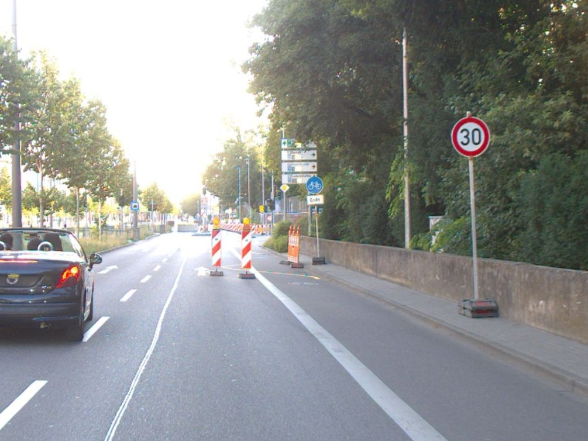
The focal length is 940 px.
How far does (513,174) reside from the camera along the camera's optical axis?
54.9 feet

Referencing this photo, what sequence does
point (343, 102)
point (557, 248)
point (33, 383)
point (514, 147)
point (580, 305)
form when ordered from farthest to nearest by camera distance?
point (343, 102) → point (514, 147) → point (557, 248) → point (580, 305) → point (33, 383)

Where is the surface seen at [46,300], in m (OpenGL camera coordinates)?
(-2.86, -0.89, -10.76)

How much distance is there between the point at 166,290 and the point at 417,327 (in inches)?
308

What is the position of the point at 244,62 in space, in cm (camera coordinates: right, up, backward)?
(-169, 510, -3201)

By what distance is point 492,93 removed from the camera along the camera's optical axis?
665 inches

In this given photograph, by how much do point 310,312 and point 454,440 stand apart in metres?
9.11

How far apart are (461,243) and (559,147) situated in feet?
8.43

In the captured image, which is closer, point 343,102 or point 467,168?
point 467,168

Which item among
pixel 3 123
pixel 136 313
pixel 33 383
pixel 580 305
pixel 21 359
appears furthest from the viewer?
pixel 3 123

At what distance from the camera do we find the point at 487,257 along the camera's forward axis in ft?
58.3

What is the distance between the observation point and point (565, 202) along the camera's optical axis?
14.1m

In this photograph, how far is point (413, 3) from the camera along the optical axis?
64.4 ft

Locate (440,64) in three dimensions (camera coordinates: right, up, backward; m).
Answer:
(2.99, 3.05, -19.74)

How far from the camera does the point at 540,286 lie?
42.4 feet

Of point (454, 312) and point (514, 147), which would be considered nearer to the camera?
point (454, 312)

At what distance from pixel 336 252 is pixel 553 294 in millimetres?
19957

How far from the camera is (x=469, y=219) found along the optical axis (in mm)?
17881

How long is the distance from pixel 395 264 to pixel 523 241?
264 inches

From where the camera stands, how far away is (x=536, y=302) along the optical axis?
1314cm

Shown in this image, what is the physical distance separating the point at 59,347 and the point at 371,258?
15306 mm

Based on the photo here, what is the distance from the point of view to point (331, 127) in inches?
1132

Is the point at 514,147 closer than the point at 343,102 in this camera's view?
Yes
